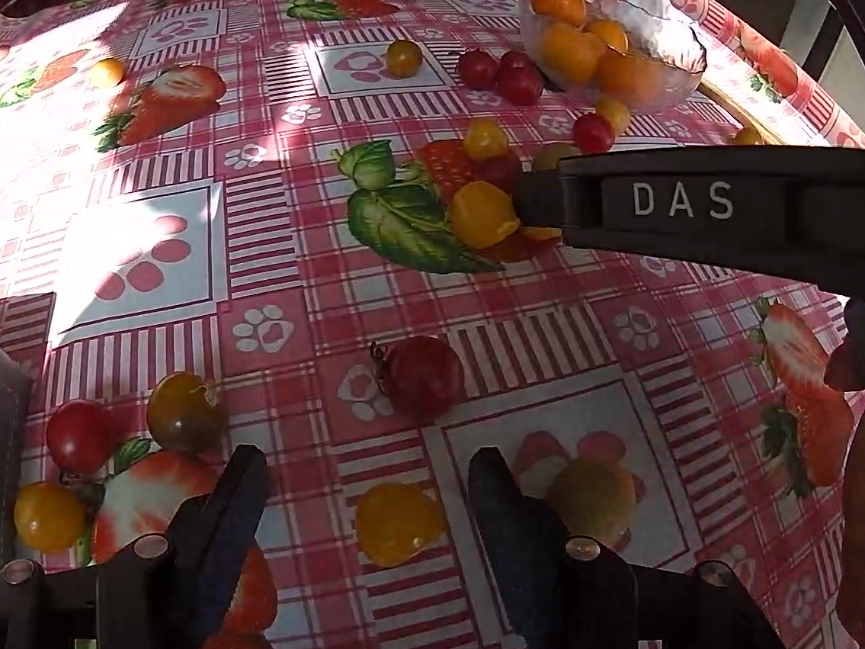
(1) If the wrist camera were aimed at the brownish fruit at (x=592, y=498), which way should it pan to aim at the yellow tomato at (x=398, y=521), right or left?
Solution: left
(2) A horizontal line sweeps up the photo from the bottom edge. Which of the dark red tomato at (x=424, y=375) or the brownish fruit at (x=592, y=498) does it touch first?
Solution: the brownish fruit
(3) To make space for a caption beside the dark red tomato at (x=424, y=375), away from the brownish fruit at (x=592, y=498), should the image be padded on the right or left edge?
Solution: left
